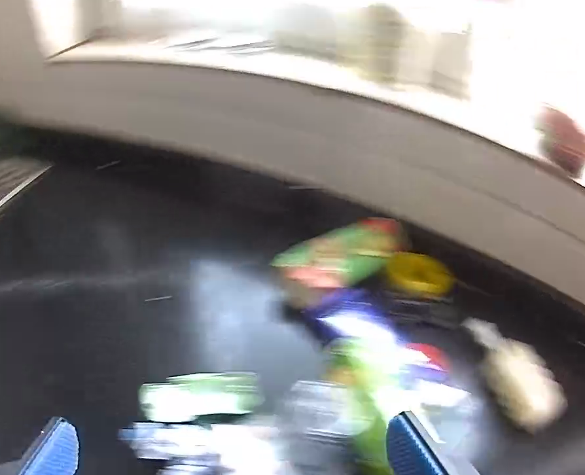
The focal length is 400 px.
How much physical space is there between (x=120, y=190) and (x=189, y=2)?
0.913 feet

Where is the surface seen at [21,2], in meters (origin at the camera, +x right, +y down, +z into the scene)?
(-0.393, -0.400, 0.446)

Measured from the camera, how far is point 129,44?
1.650 feet

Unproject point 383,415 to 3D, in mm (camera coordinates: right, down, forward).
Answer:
(68, 122, 259)

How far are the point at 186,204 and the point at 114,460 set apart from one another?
33.0 centimetres

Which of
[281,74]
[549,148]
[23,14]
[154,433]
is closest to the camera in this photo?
[154,433]

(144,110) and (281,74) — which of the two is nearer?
(281,74)

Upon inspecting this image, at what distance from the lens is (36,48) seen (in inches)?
19.58

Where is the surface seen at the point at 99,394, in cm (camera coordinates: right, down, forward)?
(-16.9, 13.5, 30.4)

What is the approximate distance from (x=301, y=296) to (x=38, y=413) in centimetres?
27.1

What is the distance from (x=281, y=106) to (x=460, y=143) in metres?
0.193

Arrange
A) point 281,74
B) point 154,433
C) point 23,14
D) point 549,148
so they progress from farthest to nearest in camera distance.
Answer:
point 23,14, point 281,74, point 549,148, point 154,433

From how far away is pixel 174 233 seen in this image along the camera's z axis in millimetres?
464

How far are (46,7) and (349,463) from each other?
2.343 feet

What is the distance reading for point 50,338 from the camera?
33.9cm

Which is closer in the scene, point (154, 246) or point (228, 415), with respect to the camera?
point (228, 415)

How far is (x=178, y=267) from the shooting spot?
42.3 cm

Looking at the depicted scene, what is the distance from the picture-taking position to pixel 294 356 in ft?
1.165

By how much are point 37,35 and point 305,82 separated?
1.437ft

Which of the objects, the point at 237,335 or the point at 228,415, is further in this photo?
the point at 237,335

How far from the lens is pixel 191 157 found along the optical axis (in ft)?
1.699

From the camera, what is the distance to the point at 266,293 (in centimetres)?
40.7

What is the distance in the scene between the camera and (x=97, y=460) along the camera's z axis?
0.847ft
